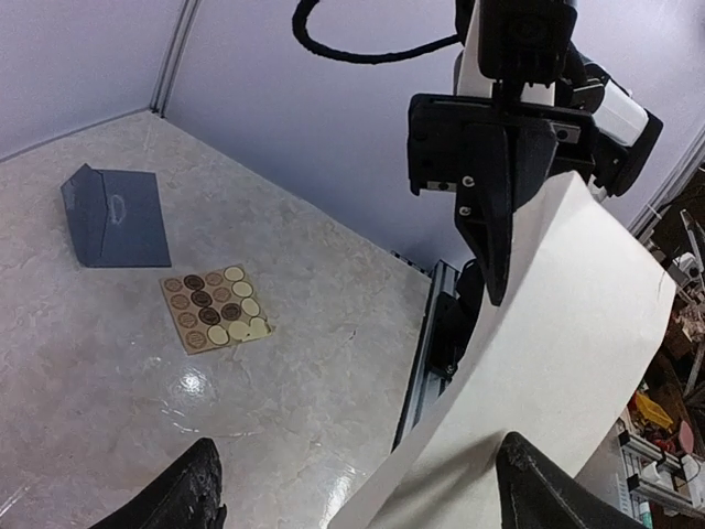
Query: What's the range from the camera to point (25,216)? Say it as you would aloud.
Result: thirty-nine centimetres
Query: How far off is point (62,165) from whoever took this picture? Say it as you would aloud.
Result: forty-eight centimetres
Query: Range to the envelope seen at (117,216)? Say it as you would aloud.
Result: forty-seven centimetres
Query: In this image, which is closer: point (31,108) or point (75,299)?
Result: point (75,299)
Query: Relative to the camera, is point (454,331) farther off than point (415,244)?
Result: nope
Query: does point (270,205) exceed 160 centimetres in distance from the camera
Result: nope
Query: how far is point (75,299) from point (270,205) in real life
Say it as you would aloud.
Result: thirty-eight centimetres
